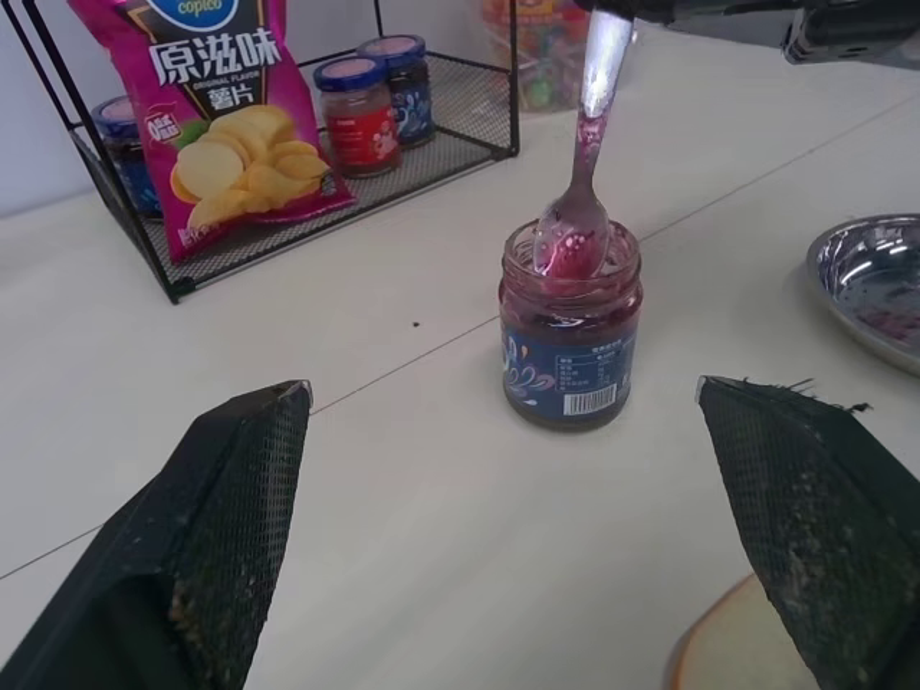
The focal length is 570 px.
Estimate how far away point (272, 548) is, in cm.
8.0
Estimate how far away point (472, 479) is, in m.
0.236
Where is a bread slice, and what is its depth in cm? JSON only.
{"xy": [739, 647], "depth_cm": 16.2}
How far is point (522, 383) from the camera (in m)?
0.239
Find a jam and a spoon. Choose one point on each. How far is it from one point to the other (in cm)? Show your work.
Jam: pixel (567, 329), depth ≈ 21.2 cm
Spoon: pixel (572, 229), depth ≈ 20.7 cm
Offset across the image ≈ 3.7 cm
Depth offset = 21.2 − 20.7 = 0.5 cm
Distance = √(offset across the image² + depth offset²) = √(3.7² + 0.5²) = 3.7 cm
